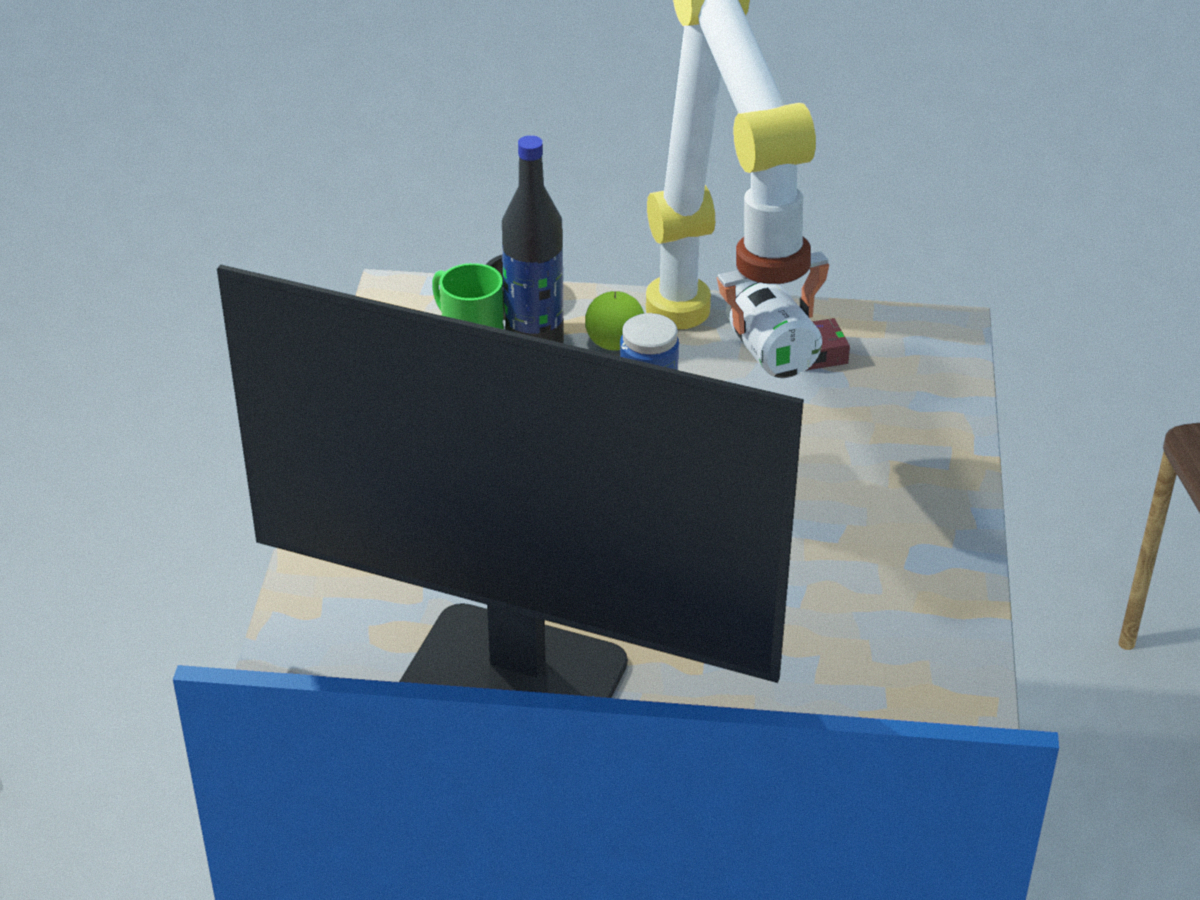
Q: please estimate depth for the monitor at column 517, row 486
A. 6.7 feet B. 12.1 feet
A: A
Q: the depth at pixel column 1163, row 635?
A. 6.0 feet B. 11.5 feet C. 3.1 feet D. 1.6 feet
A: B
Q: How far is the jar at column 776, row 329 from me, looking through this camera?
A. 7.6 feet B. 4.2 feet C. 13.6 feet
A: A
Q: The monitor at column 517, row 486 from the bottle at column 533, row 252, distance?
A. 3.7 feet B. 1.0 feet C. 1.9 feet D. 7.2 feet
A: C
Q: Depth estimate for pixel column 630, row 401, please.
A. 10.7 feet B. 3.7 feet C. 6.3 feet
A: C
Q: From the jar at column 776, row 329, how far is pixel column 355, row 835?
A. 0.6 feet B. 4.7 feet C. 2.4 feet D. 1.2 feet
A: C
